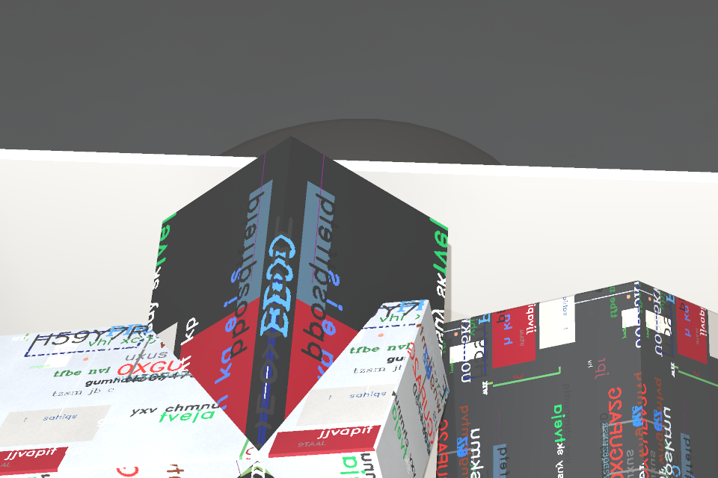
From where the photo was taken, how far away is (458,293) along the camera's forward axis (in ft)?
2.817

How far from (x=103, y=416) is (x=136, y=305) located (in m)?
0.167

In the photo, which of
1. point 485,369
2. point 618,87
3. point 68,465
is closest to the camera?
point 68,465

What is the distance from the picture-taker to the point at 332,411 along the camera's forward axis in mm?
696

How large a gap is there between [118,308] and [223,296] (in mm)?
156

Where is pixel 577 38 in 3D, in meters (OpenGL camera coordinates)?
(0.112, 0.103, -1.135)

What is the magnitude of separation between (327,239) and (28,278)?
185 millimetres

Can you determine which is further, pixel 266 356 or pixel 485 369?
pixel 485 369

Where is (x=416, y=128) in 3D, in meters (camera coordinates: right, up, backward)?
(0.028, 0.053, -1.057)

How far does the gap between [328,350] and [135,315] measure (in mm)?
186

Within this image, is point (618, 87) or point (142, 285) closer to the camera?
point (142, 285)

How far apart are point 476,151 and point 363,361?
0.336 metres

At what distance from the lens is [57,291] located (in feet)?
2.916

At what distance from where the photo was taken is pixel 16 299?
0.895 metres

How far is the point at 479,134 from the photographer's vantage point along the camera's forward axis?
108.7 cm

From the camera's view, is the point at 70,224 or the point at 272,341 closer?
the point at 272,341

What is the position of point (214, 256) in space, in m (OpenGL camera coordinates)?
(-0.050, -0.006, -0.761)

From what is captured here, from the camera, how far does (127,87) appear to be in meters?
1.135

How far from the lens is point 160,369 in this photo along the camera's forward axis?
0.745m

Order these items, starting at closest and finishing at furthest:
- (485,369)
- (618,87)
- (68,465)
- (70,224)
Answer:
(68,465) → (485,369) → (70,224) → (618,87)

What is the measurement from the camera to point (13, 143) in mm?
1110

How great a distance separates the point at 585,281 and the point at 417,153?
0.223 metres

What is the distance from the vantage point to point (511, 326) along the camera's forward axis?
755mm
